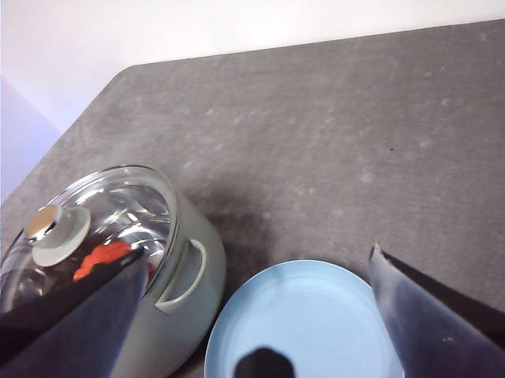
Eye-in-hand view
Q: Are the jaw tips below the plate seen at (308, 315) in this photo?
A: No.
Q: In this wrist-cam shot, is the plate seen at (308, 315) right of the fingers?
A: Yes.
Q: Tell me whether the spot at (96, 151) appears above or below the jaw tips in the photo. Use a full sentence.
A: In the photo, the spot at (96, 151) is above the jaw tips.
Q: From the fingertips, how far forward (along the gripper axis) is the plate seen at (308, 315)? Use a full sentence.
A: Moving straight along its axis, the tool tip reaches the level of the plate seen at (308, 315) after 7.9 inches.
